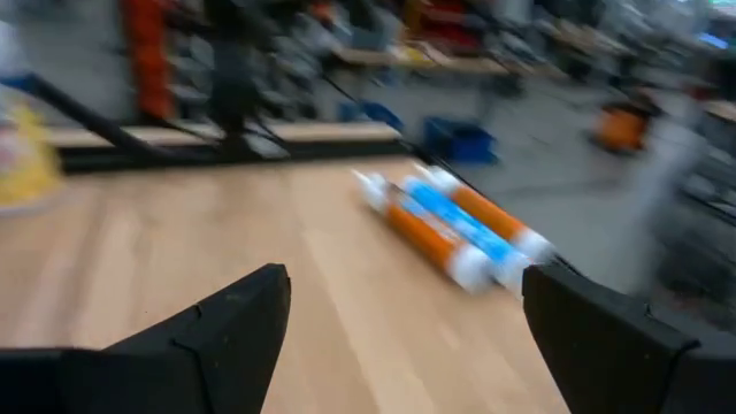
Of the orange sealant tube @ [524, 239] and the blue bin @ [458, 142], the more distant from the viewpoint is the blue bin.
The blue bin @ [458, 142] is approximately 0.54 m in width.
The blue bin @ [458, 142] and the orange sealant tube @ [524, 239] are 2.36 m apart.
